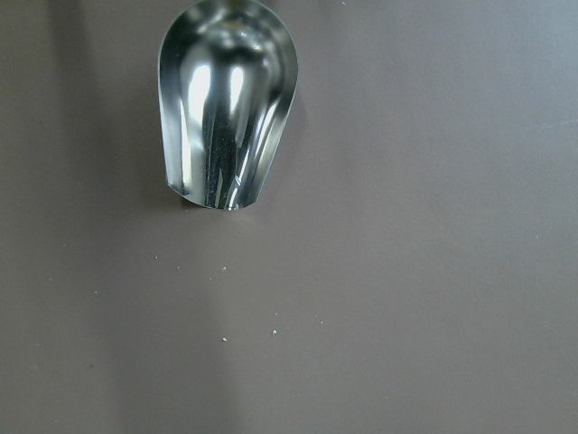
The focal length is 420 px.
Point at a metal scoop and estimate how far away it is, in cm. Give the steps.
Pixel: (228, 59)
Edge pixels: (160, 104), (290, 104)
Span in the image = 290 - 160 = 130 px
Physical span ≈ 9.1 cm
Depth = focal length × physical span / span in the image = 420 × 9.1 / 130 = 29.4 cm
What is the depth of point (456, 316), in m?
0.33
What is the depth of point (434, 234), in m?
0.33
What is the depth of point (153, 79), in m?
0.33
